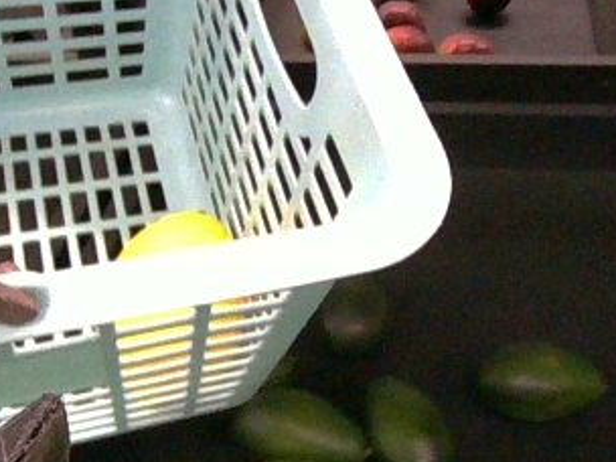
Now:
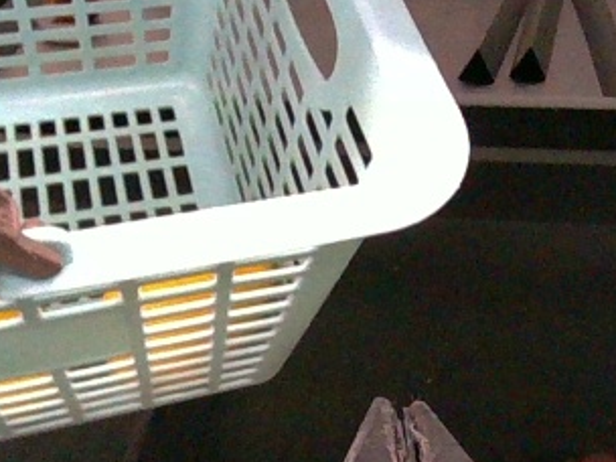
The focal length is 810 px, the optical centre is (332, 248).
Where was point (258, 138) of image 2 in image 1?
[234, 158]
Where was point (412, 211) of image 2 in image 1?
[398, 252]
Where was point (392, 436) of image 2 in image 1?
on the gripper
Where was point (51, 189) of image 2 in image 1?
[31, 209]
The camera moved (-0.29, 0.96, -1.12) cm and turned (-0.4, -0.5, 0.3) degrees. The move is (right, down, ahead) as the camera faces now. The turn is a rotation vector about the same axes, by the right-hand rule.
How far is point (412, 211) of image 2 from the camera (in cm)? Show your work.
Match in image 1: (398, 252)
Lens distortion: small
With the camera's turn undone = (398, 252) rotated by (0.4, 0.5, -0.3) degrees = (405, 246)
Disparity in y = 246 − 211 = 35 px
Pixels from centre = 246 − 248 = -2 px
Depth = (focal length × move down − pixels from centre × move ahead) ÷ disparity = (810 × 0.96 − (-2) × (-1.12)) ÷ 35 = (777.6 − 2.24) ÷ 35 = 775.36 ÷ 35 = 22.2 cm
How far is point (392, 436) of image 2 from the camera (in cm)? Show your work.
Match in image 1: it moves with the camera, so can't triangulate
Depth ≈ 8.9 cm
